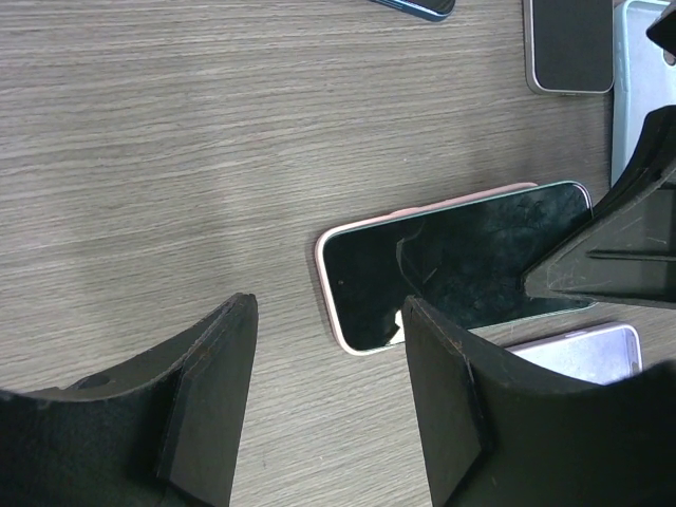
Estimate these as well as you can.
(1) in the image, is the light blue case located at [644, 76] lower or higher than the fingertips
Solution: Higher
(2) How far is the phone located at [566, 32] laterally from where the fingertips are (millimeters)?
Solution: 162 millimeters to the right
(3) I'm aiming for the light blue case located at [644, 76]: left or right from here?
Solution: Right
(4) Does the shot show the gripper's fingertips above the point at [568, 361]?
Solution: Yes
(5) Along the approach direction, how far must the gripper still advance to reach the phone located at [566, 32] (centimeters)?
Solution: About 21.6 centimeters
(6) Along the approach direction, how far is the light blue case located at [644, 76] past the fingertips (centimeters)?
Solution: About 21.7 centimeters
